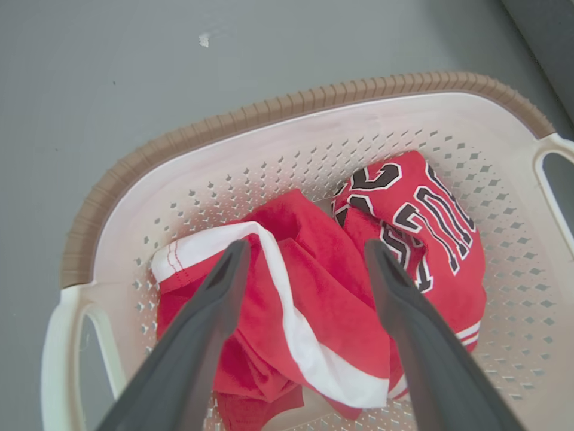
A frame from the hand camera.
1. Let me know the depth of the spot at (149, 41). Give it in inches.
13.2 inches.
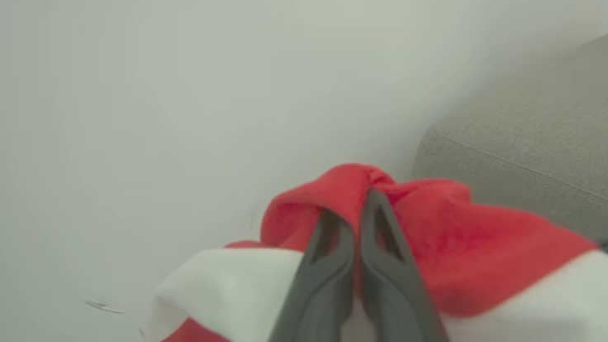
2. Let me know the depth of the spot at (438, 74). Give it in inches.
33.0 inches.
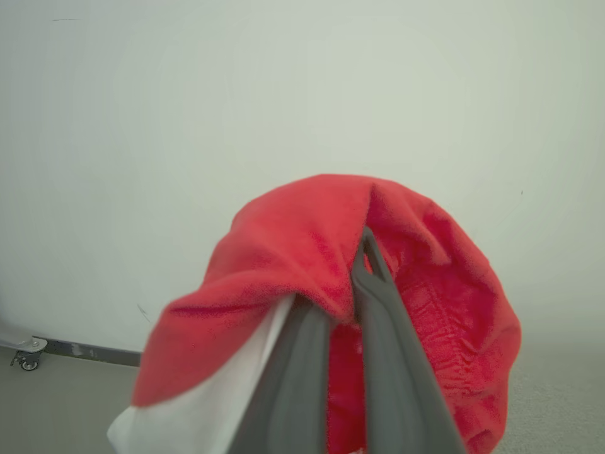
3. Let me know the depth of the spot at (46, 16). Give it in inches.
24.1 inches.
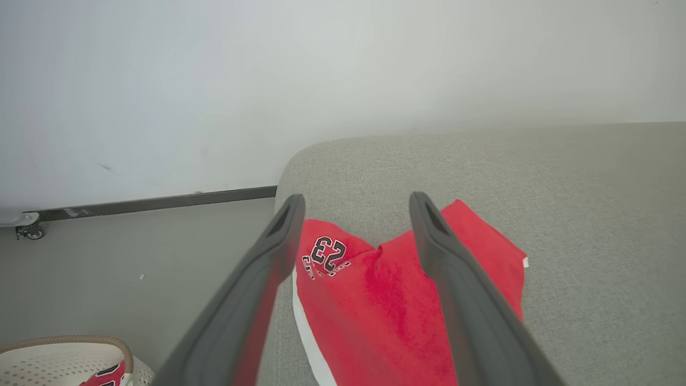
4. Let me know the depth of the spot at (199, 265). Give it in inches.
24.9 inches.
